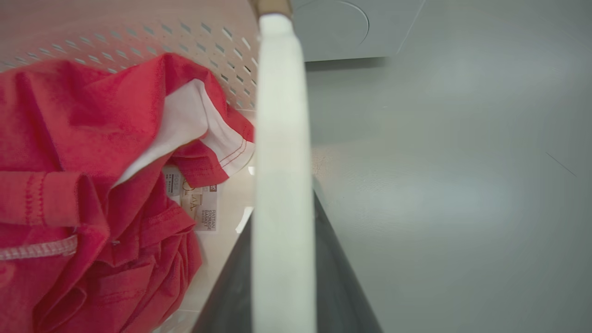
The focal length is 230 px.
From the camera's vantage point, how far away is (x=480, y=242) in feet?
0.68

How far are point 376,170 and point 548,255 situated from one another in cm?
18.2

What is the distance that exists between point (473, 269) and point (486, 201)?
6.6cm

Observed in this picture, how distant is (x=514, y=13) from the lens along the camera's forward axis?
9.15 inches

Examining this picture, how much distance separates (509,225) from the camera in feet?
0.69

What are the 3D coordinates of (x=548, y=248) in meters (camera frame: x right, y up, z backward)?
(0.237, -0.060, -0.202)

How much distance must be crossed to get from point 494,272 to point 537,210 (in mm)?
75

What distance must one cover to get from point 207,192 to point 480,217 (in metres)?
0.26

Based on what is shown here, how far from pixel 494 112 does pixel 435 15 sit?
0.13 meters

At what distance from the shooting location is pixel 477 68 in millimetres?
236

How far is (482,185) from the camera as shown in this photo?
21.9 cm

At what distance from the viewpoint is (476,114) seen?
23.1 cm

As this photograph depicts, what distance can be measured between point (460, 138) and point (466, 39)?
115 mm

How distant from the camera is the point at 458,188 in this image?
21.7 centimetres

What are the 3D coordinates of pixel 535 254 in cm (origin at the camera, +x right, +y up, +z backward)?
(22.3, -6.6, -20.2)

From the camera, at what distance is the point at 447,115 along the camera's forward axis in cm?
22.4

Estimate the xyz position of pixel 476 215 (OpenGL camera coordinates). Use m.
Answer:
(0.171, -0.030, -0.213)

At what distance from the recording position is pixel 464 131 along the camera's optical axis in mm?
228
